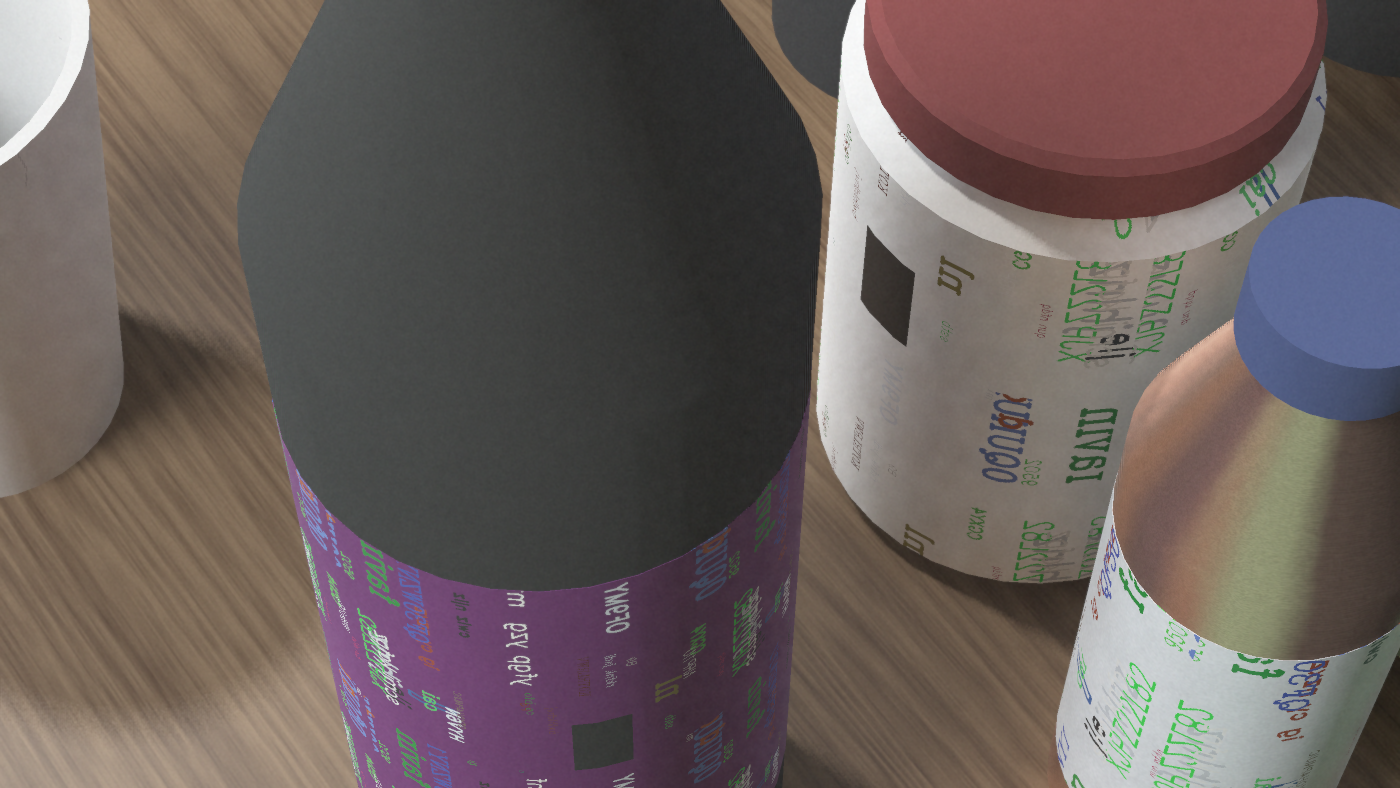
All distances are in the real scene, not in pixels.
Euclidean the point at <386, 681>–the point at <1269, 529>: 0.132 meters
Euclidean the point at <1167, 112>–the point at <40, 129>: 0.188 meters
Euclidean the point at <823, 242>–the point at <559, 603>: 0.231 meters
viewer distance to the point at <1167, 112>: 0.436 meters
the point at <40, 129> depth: 0.463 meters
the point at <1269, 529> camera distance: 0.402 meters
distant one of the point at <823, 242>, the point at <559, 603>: The point at <823, 242>
